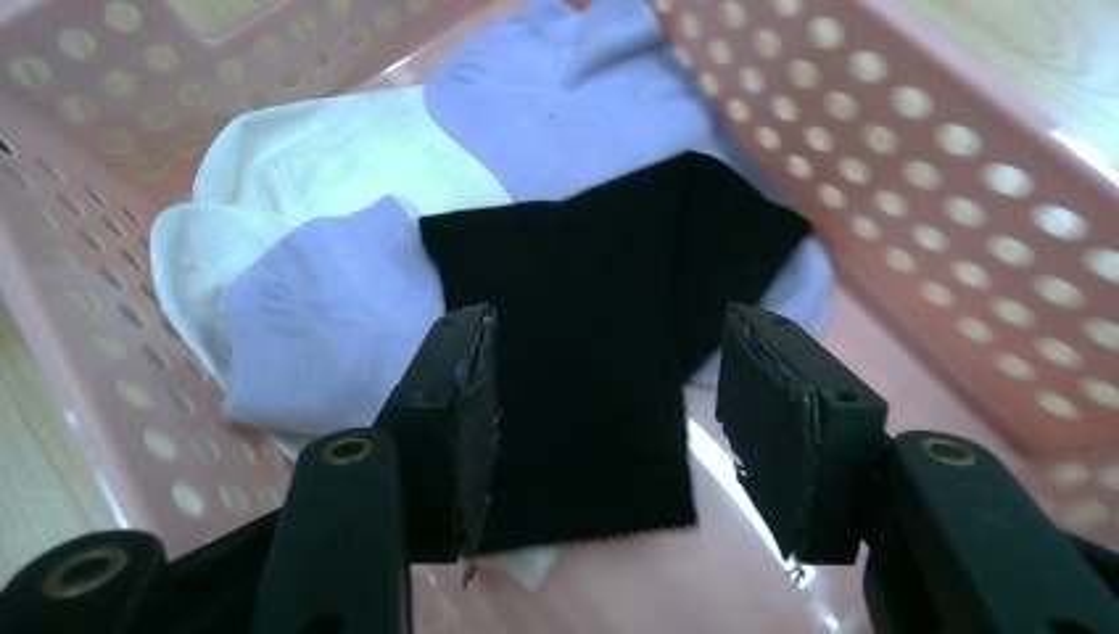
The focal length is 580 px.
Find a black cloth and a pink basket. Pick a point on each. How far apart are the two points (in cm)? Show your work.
Black cloth: pixel (610, 270), depth ≈ 18.5 cm
Pink basket: pixel (954, 196), depth ≈ 15.5 cm
Gap in the image plane ≈ 9.3 cm
Depth gap = 18.5 - 15.5 = 3.0 cm
Distance = sqrt(gap in the image plane^2 + depth gap^2) = sqrt(9.3^2 + 3.0^2) = 9.8 cm
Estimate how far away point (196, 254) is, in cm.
19.7
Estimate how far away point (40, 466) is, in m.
0.199
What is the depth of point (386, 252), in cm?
20.2
